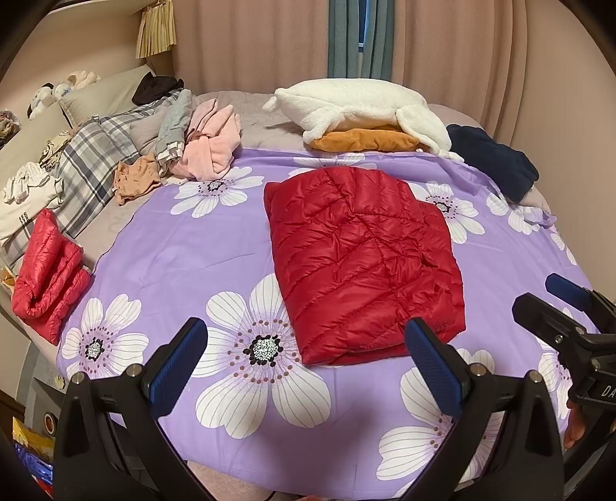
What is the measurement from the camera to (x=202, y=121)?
1.734ft

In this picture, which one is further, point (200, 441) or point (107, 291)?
point (107, 291)

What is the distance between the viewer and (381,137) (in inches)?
20.69

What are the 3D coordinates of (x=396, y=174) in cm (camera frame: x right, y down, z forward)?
(22.0, -20.0, 55.0)

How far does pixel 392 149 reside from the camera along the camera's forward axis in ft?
1.76

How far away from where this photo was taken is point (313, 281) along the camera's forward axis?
24.4cm

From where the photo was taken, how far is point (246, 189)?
0.53 m

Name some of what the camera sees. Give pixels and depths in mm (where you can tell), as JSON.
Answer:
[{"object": "white fleece", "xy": [358, 108], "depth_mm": 508}, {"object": "crumpled pink garment", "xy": [212, 146], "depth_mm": 551}, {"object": "purple floral sheet", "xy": [185, 246], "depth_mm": 405}, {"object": "small folded red jacket", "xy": [48, 277]}, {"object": "tan cloth", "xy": [137, 181], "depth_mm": 565}, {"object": "large red puffer jacket", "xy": [362, 258], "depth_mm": 245}]

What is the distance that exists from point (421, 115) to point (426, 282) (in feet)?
1.80

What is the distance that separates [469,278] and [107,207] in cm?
91.1

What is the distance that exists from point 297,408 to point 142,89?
136.9 cm

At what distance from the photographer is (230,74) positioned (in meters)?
0.99

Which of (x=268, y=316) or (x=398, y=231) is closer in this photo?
(x=398, y=231)

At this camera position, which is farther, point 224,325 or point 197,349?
point 224,325

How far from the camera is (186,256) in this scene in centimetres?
38.9

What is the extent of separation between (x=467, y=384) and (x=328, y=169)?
275mm

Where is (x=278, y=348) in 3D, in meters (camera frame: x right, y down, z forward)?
(-0.038, 0.117, 0.280)

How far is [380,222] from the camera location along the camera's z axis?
0.844ft
